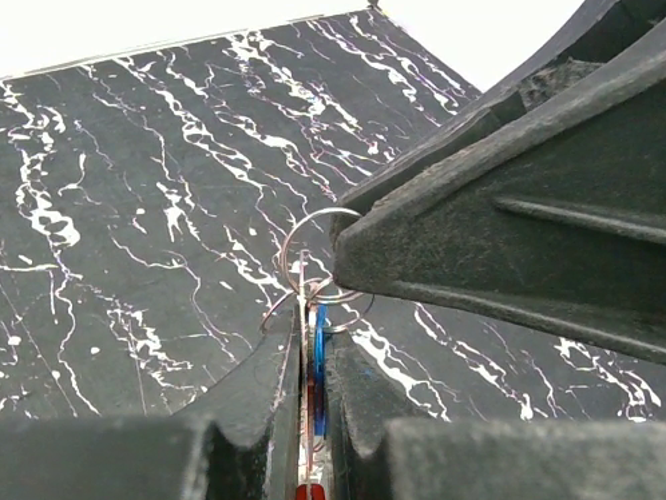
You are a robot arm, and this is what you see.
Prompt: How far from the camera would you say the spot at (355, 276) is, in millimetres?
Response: The camera is 112 mm from the spot at (355, 276).

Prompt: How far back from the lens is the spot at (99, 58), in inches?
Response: Around 20.6 in.

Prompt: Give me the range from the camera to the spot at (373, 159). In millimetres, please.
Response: The camera is 539 mm from the spot at (373, 159).

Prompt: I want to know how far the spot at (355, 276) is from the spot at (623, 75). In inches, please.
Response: My estimate is 2.4 in.

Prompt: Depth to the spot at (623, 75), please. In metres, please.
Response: About 0.094 m from the camera.

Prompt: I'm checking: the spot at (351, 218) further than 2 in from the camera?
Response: yes

